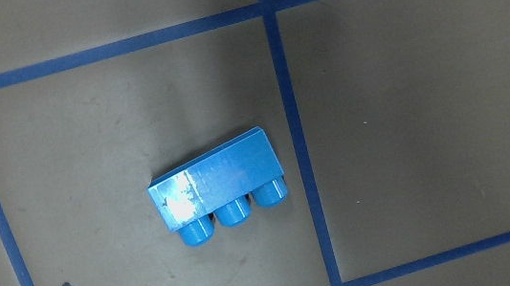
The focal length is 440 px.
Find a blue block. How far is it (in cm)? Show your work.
Pixel: (214, 183)
Edge pixels: (163, 219), (277, 159)
Size in pixels = √((277 − 163)² + (219 − 159)²) = 129 px
True size ≈ 9.4 cm
Distance = focal length × true size ÷ size in pixels = 440 × 9.4 ÷ 129 = 32.1 cm
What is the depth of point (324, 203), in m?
0.365
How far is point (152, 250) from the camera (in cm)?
36.1
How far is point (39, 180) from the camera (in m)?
0.343
